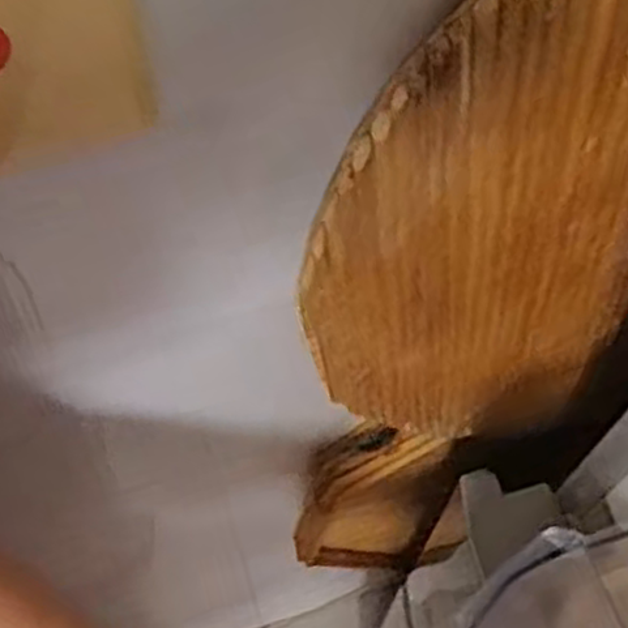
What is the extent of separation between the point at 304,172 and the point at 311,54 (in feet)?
0.236

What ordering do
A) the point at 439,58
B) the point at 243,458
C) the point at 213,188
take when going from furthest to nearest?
the point at 243,458 → the point at 213,188 → the point at 439,58

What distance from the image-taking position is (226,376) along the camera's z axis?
0.564 m

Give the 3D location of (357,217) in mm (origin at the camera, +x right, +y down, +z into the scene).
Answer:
(18, -40, 391)

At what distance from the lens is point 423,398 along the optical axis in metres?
0.550

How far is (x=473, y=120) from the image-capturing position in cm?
36.2

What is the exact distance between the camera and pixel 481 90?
348mm

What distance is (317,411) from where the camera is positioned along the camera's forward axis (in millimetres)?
664

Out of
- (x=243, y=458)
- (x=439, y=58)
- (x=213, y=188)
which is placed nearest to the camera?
(x=439, y=58)

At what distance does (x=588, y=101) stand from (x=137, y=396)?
311 mm

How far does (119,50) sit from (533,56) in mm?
150

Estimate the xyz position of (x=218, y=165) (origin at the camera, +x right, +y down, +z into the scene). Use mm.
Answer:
(-40, -62, 388)

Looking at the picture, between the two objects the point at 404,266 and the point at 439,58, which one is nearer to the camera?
the point at 439,58

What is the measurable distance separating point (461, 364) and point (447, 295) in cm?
7.6

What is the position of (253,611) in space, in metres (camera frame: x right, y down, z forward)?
(-0.085, 0.417, 1.298)

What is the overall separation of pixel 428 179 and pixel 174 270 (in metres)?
0.133

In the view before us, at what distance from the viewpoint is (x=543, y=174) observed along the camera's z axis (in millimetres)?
406

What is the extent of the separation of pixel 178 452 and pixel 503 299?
0.894 ft

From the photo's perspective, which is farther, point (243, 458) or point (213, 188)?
point (243, 458)

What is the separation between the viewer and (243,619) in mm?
1294

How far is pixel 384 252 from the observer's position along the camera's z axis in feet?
1.377

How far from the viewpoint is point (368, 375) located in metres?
0.509
